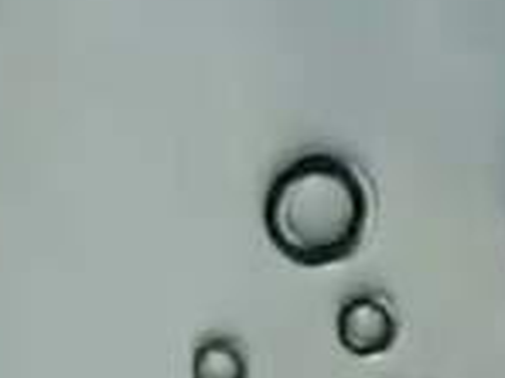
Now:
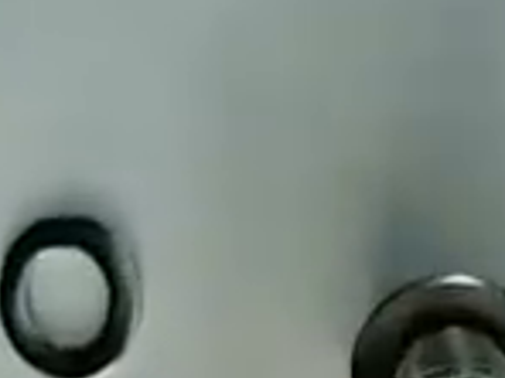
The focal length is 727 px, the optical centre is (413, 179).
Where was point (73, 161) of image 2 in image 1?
[317, 125]
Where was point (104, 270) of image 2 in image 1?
[349, 190]
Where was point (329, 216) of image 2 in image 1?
[493, 135]
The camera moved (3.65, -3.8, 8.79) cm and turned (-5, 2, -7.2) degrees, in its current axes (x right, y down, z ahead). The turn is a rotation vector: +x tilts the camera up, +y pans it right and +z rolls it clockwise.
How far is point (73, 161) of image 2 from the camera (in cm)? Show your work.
In image 1: (317, 125)
Lens distortion: too large to triangulate
Depth by eye ≈ 14.2 cm
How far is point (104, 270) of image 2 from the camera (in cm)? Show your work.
In image 1: (349, 190)
Lens distortion: too large to triangulate
Depth by eye ≈ 13.9 cm
